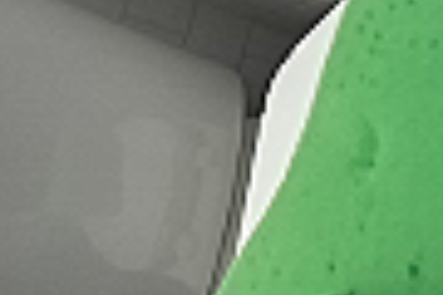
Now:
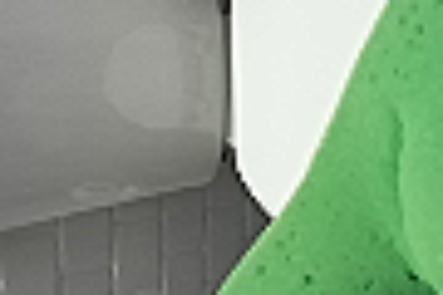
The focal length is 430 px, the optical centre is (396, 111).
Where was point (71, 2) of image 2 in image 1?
[25, 72]
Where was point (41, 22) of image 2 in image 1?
out of view
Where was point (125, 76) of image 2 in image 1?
[76, 193]
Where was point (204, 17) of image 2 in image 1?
[220, 117]
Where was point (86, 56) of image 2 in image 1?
[19, 157]
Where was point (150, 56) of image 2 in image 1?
[124, 166]
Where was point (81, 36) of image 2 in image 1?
[22, 125]
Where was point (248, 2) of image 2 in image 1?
[293, 110]
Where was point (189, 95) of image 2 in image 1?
[169, 232]
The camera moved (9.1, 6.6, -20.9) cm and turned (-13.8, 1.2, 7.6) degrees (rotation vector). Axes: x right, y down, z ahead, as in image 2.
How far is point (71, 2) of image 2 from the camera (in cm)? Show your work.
Match in image 1: (25, 72)
Lens distortion: too large to triangulate
Depth ≈ 54.6 cm
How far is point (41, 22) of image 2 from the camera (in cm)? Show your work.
Match in image 1: out of view, so can't triangulate
Depth ≈ 52.2 cm
